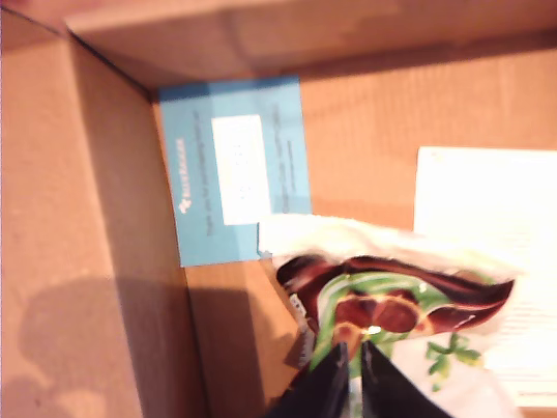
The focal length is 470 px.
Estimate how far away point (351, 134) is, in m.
0.218
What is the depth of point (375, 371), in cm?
11.0
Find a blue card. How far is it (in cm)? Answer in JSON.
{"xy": [236, 167], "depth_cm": 21.7}
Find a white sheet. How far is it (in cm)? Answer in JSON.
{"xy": [538, 249], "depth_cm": 22.6}
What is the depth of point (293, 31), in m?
0.172
